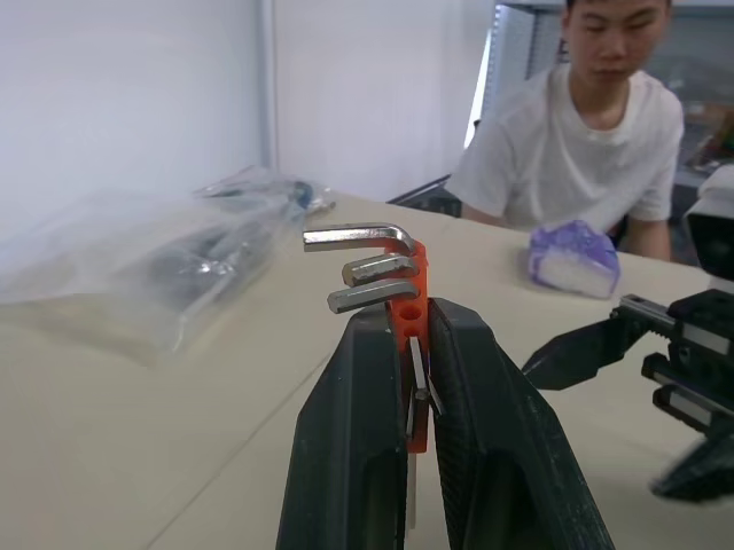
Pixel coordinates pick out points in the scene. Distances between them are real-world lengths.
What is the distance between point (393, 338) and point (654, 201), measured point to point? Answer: 101.1 cm
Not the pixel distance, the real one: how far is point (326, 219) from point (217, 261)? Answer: 23.2 cm
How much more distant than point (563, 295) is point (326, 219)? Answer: 18.0 cm
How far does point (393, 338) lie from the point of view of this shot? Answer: 7.6 cm
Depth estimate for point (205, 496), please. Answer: 28.5 cm
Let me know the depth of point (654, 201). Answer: 89.6 cm
